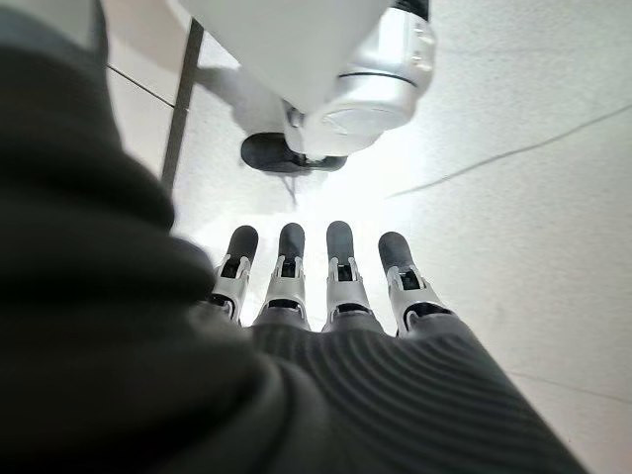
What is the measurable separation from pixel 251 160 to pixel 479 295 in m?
0.424

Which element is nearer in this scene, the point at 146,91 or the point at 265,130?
the point at 146,91

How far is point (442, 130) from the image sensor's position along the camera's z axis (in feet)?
1.610

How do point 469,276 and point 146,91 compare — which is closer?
point 146,91

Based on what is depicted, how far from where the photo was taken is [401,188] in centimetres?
49.5

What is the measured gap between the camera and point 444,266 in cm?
49.7

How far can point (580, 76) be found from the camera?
48.9cm

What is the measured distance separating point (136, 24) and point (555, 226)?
0.640 meters

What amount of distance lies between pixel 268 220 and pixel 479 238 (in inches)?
13.50

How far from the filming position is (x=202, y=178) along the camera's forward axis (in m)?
0.501

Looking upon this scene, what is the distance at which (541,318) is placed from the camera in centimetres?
49.3

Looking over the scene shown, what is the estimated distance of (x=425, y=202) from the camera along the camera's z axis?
49.4 centimetres

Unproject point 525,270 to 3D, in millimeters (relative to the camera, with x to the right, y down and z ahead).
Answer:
(328, 53, 492)

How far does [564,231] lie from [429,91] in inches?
11.93

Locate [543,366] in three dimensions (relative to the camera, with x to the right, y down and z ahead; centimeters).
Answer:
(36.0, 20.6, 49.5)

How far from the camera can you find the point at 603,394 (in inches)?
19.54

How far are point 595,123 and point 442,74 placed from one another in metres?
0.250

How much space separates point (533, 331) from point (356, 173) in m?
0.375

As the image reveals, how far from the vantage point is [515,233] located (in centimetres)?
49.1

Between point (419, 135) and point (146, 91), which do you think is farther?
point (419, 135)

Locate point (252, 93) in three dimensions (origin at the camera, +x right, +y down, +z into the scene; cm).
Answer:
(-10.7, -24.2, 49.0)
